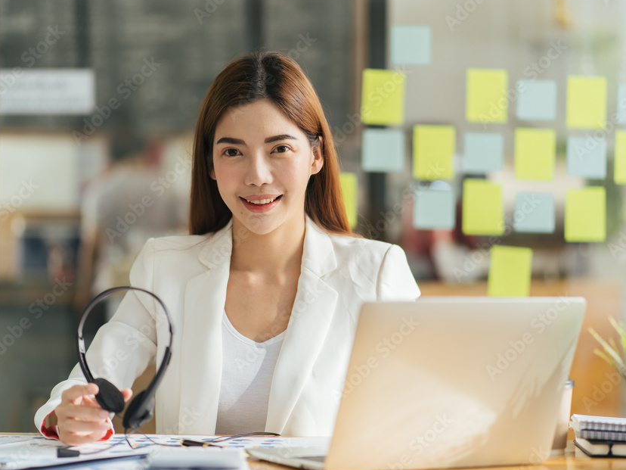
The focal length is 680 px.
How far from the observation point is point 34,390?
290 centimetres

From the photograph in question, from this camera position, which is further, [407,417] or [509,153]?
[509,153]

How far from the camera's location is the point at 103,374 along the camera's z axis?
1416 millimetres

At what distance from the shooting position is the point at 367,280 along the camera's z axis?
1.59 metres

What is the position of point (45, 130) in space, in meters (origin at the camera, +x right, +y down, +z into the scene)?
(-1.11, -0.43, 2.84)

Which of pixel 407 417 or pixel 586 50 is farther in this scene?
pixel 586 50

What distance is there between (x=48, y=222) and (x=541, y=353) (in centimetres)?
239

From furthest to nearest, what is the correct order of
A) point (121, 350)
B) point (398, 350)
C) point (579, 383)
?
1. point (579, 383)
2. point (121, 350)
3. point (398, 350)

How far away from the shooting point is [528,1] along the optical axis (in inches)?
113

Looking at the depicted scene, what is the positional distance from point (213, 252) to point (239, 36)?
1535mm

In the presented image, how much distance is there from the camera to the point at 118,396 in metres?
1.11

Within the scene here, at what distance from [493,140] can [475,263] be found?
512mm

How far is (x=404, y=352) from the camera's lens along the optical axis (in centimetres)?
93

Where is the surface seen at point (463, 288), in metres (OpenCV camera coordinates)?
(0.62, 0.22, 2.82)

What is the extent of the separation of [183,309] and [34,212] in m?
1.58

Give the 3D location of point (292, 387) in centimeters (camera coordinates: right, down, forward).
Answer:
(-4, 32, 144)

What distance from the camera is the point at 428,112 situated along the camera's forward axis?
2.82m

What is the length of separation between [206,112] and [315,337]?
1.91ft

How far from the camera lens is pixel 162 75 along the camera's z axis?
2.89m

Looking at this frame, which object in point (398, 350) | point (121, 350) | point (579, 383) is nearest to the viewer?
point (398, 350)

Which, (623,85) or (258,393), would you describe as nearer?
(258,393)

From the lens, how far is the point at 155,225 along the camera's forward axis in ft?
9.52

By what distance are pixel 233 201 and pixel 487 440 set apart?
2.55ft
